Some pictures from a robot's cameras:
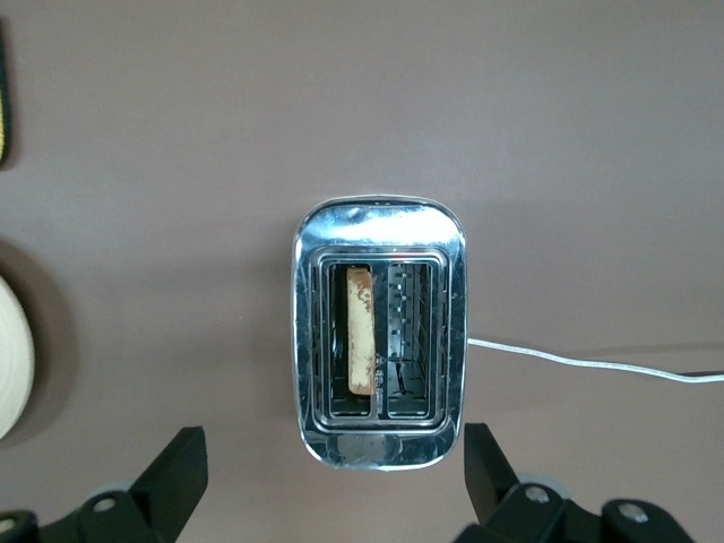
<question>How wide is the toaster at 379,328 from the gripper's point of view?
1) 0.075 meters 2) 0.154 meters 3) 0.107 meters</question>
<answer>2)</answer>
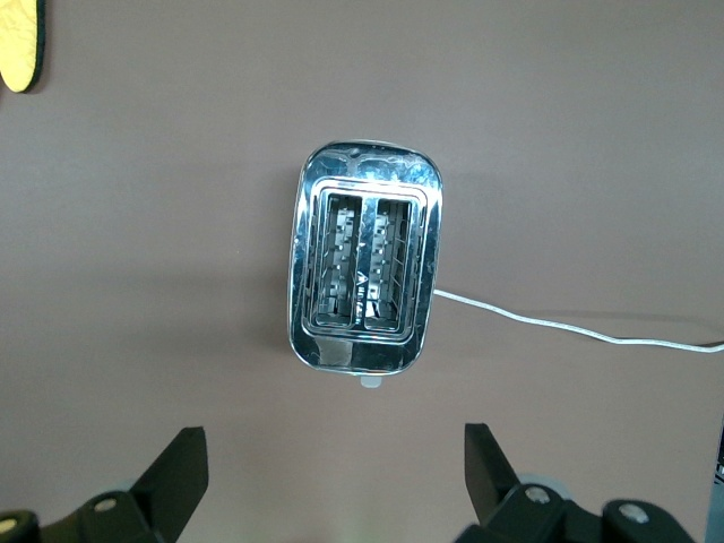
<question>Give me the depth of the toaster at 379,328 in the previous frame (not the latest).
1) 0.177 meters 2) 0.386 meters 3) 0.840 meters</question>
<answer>2)</answer>
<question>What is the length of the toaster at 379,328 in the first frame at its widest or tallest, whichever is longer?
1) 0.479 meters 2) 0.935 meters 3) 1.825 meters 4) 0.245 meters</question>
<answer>4)</answer>
